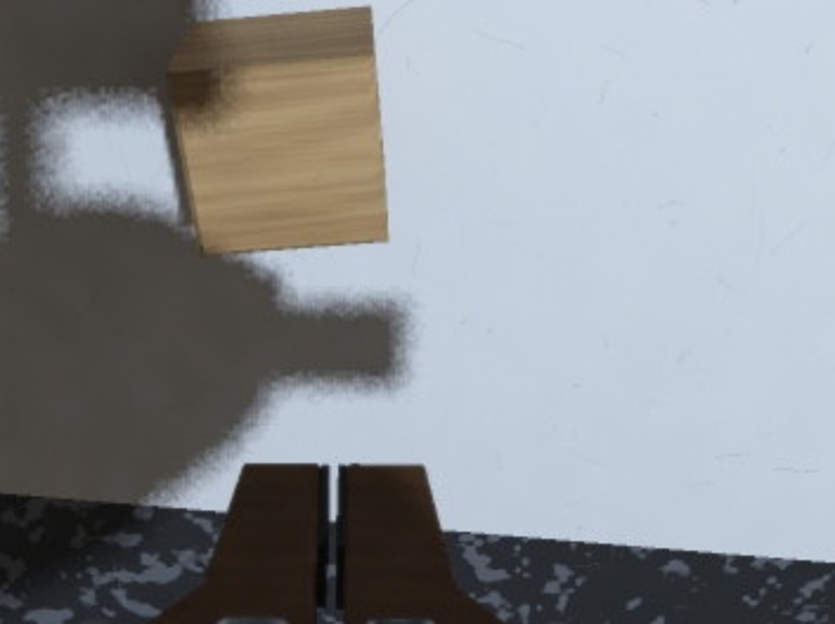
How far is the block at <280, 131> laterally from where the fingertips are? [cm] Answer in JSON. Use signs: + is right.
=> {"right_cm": -1.3}
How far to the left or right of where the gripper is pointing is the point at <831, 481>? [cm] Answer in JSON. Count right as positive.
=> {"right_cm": 14.5}
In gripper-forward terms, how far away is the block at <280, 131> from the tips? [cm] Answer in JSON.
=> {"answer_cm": 9.1}
